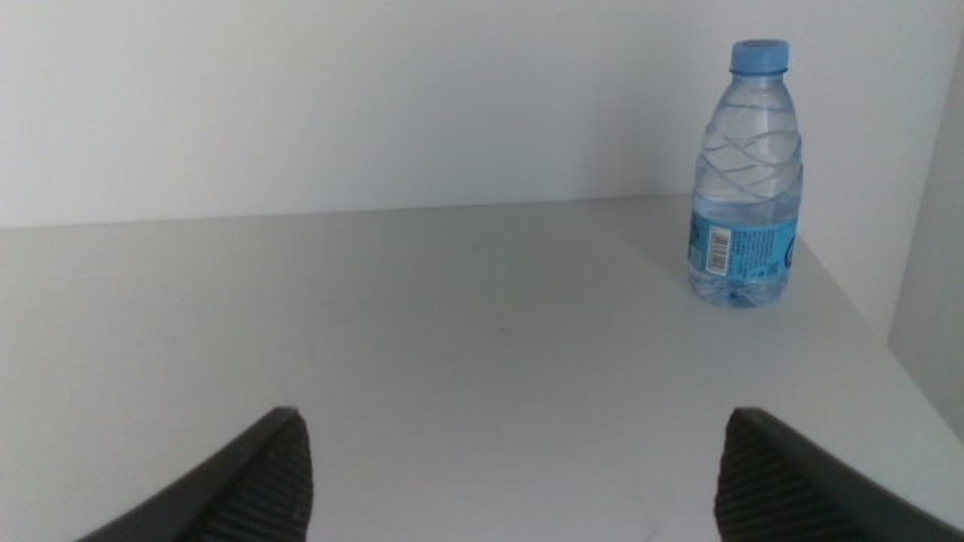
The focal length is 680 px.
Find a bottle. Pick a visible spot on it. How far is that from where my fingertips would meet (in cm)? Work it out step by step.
Where the fingertips would meet: pixel (514, 458), depth ≈ 11.9 cm
Bottle: pixel (747, 179), depth ≈ 40.6 cm
Ahead = object depth − fingertip depth = 40.6 − 11.9 = 28.7 cm
Right of the fingertips ≈ 15.7 cm
Down from the fingertips ≈ -8.8 cm
Distance = √(ahead² + right² + down²) = √(28.7² + 15.7² + (-8.8)²) = 33.9 cm
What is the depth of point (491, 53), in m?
0.576
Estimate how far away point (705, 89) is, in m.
0.587
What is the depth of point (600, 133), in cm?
61.1
